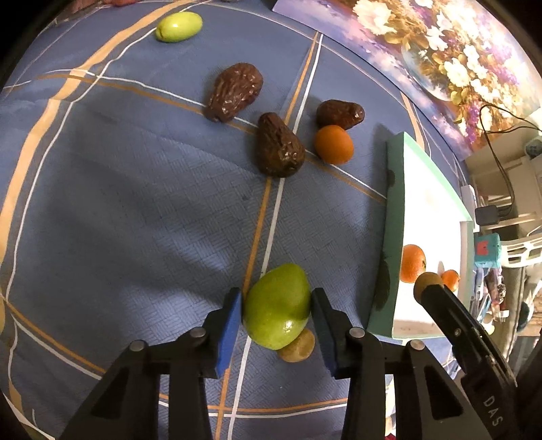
Input: Which is farther away in this picture, the spot at pixel <183, 95> or the spot at pixel <344, 354>?
Output: The spot at pixel <183, 95>
Input: The spot at pixel <344, 354> and the spot at pixel <405, 247>: distance? Report lengths in centimetres.
Output: 15.5 cm
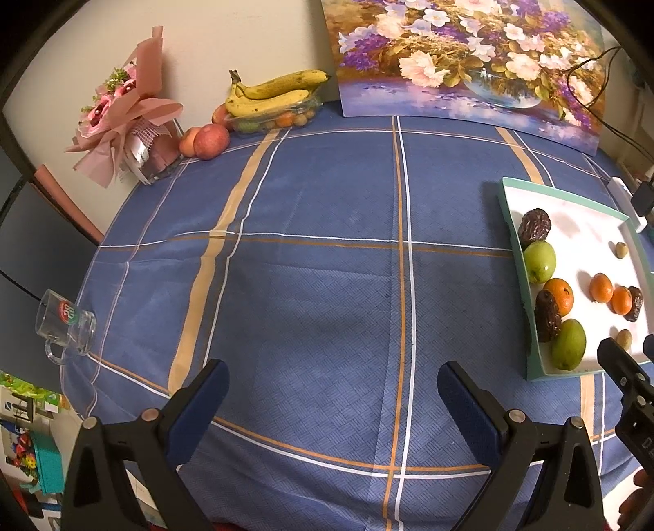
Input: Which is farther away in this picture, the spot at pixel <281, 179> or the spot at pixel <391, 267>?
Output: The spot at pixel <281, 179>
Input: The spot at pixel <153, 163> and the spot at pixel <281, 179>: distance? Report lengths in centimetres.
Output: 35.0 cm
